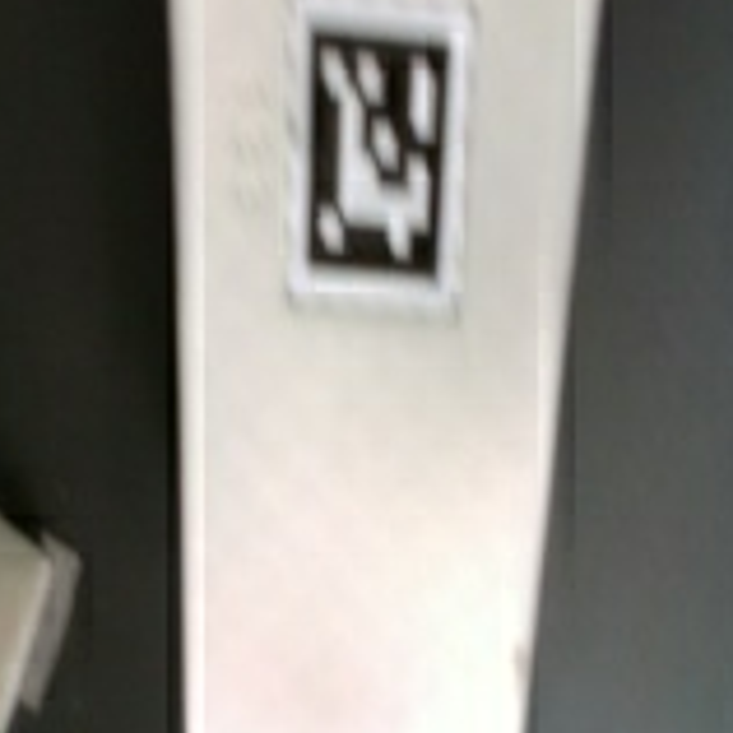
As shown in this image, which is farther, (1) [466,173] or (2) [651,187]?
(2) [651,187]

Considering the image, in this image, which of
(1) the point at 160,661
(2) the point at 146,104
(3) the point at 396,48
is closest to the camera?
(3) the point at 396,48

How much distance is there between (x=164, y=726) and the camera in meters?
0.16

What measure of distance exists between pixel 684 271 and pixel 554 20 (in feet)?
0.20

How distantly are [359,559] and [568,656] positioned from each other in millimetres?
67

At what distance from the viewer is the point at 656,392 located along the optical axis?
0.15 metres

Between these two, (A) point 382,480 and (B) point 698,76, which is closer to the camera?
(A) point 382,480

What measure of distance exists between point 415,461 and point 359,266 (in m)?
0.02

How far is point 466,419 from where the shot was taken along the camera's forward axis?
109 mm

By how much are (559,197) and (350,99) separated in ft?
0.10

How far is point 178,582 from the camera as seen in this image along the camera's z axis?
0.15 m

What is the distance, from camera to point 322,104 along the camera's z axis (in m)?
0.10

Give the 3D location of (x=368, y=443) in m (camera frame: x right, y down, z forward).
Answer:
(0.000, 0.006, 0.109)

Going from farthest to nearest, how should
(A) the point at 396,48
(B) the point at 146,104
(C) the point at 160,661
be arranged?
(C) the point at 160,661 → (B) the point at 146,104 → (A) the point at 396,48

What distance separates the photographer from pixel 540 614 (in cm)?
15.7

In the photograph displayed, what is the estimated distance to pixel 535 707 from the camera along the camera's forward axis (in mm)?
162

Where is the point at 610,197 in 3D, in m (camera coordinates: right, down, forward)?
(0.045, -0.017, 0.137)

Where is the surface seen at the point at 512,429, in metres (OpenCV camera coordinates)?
(0.022, 0.005, 0.110)

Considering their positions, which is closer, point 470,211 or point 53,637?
point 470,211

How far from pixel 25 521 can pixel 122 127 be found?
0.05 meters

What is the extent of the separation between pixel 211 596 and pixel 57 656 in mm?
60

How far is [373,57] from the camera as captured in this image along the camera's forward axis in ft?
0.31

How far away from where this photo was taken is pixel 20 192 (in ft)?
0.43
